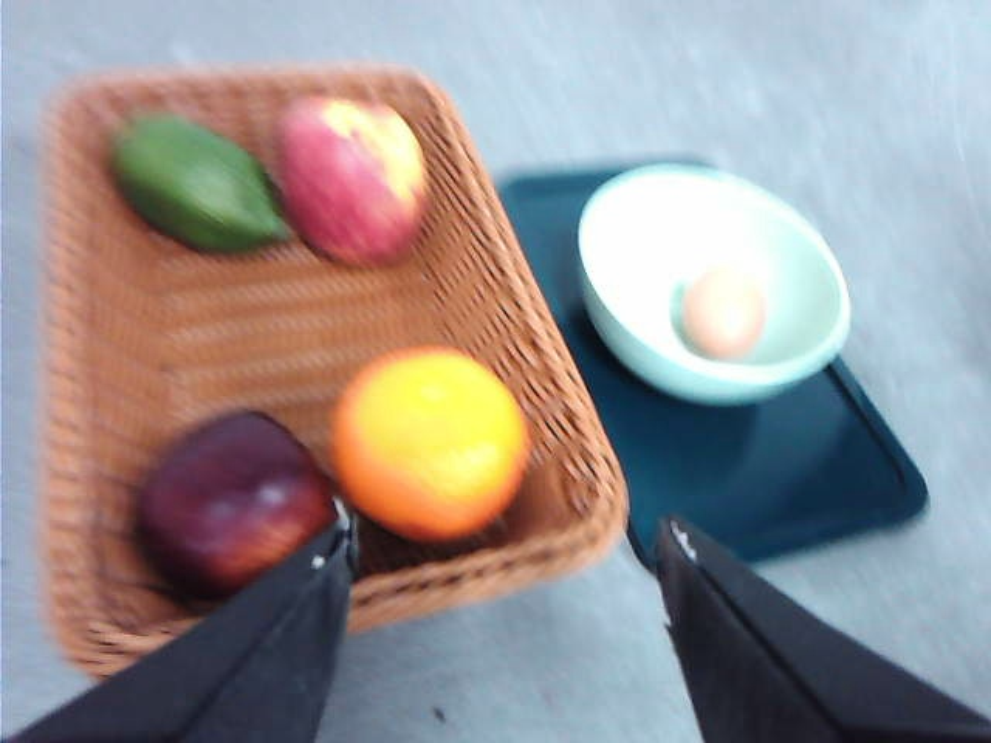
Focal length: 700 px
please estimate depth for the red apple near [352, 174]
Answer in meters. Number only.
0.327
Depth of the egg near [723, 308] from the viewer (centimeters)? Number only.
39.0
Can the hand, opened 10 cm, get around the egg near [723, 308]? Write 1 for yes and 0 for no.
1
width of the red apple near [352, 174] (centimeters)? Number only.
6.9
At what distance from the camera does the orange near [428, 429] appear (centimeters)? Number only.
25.8
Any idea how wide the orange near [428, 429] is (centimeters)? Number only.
7.7
